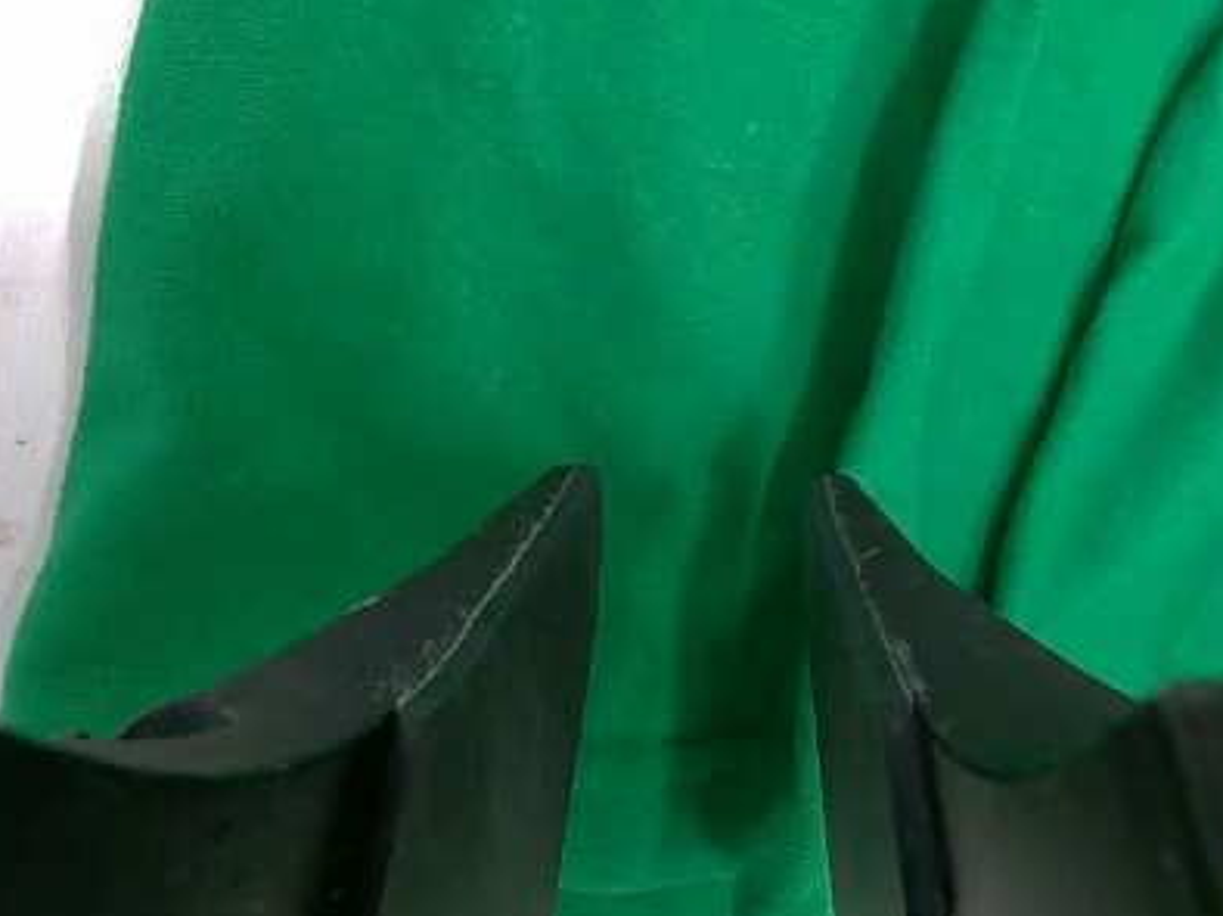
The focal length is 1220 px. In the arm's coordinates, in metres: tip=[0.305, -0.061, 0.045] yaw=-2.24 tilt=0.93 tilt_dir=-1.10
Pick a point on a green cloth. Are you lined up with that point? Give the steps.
Green cloth: at (737, 48)
Spot straight below the gripper: (637, 476)
Offset right in the image ≈ 0.015 m
Offset up in the image ≈ 0.059 m
Image right, in the arm's axes = (cos(yaw), sin(yaw)) = (cos(-2.24), sin(-2.24)) = (-0.620, -0.784)
Image up, in the arm's axes = (-sin(yaw), cos(yaw)) = (0.784, -0.620)
Move = offset right * image right + offset up * image up = 0.015 * (-0.620, -0.784) + 0.059 * (0.784, -0.620) = (0.037, -0.048) m
Target = tip + move = (0.305, -0.061) + (0.037, -0.048) = (0.342, -0.109) m
Length of the move = sqrt(0.037^2 + (-0.048)^2) = 0.061 m
Lined up (within 0.02 m)? 0.061 >= 0.02, so no
